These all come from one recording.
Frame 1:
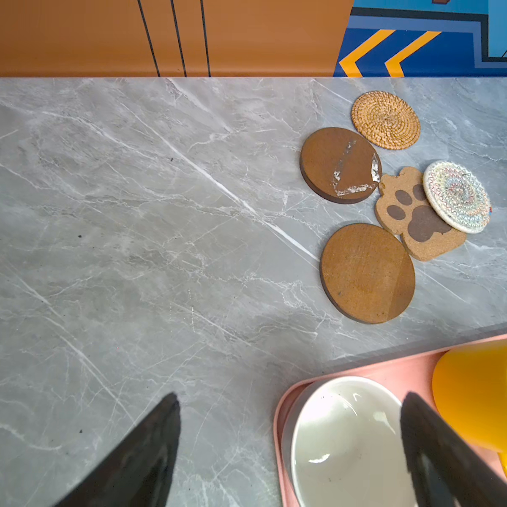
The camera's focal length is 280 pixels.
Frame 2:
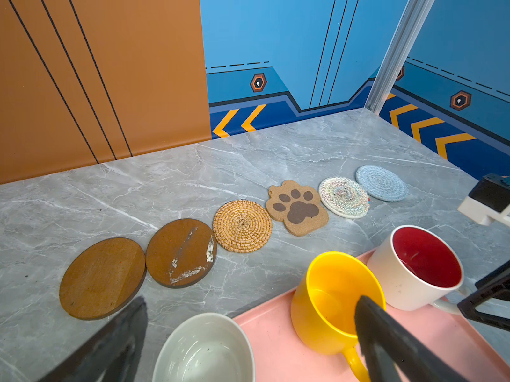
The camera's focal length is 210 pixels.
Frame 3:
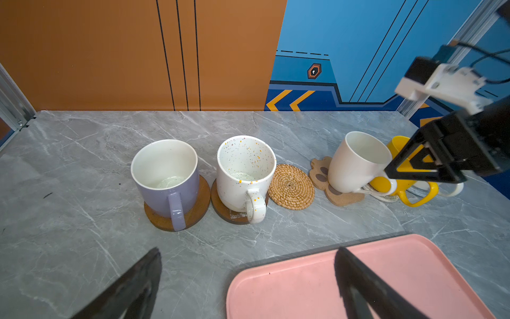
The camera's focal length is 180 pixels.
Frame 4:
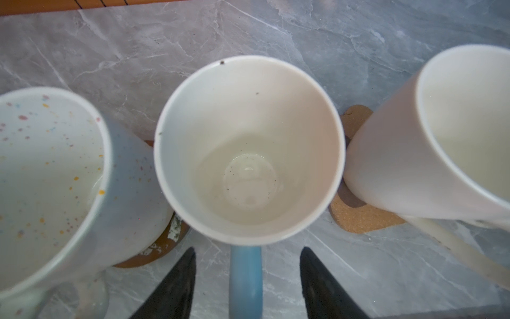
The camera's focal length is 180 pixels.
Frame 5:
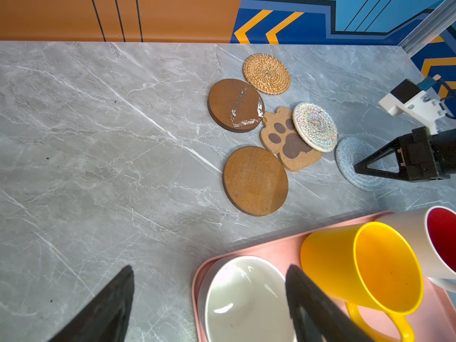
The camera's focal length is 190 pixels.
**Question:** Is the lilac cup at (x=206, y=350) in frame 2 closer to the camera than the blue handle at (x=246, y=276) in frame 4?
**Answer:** nope

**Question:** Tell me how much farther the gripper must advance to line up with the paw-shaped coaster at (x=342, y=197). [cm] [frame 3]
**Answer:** 23

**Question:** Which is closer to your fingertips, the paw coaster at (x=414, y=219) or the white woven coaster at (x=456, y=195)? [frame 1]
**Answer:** paw coaster

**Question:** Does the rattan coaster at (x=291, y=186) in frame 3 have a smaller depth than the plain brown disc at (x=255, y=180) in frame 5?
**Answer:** nope

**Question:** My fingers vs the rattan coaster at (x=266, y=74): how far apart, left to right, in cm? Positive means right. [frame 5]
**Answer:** 13

